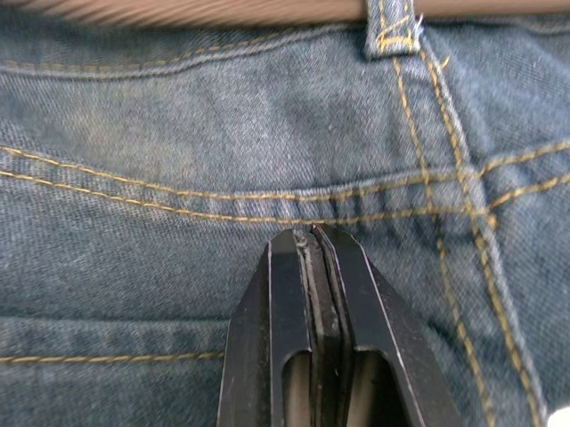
The camera is separated from the point at [285, 225] by 97mm.
The depth of the point at [217, 325] is 84mm.
The depth of the point at [505, 185] is 82mm.
Behind the point at [134, 378], at a greater camera distance, sits the point at [254, 124], by 27mm.
Subtracting the depth of the point at [440, 167] from that of the point at [271, 69] gives 21mm.
The direct distance between the point at [505, 185] and the point at [134, 378] works out to 98mm.
Between the point at [285, 225] and the point at [217, 325], the distance is 32mm.
